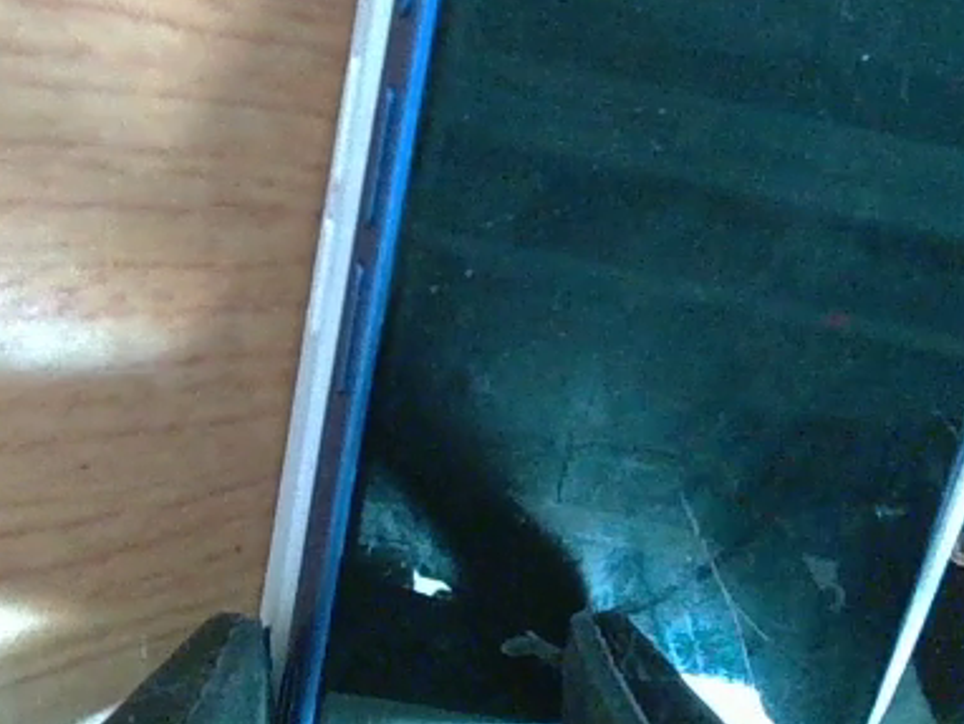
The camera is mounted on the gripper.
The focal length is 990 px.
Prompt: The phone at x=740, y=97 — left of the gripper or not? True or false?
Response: False.

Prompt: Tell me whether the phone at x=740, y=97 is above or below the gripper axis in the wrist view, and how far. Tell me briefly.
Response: Roughly 52 mm up.

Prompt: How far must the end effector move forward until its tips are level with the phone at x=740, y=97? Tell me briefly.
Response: Approximately 19 mm.

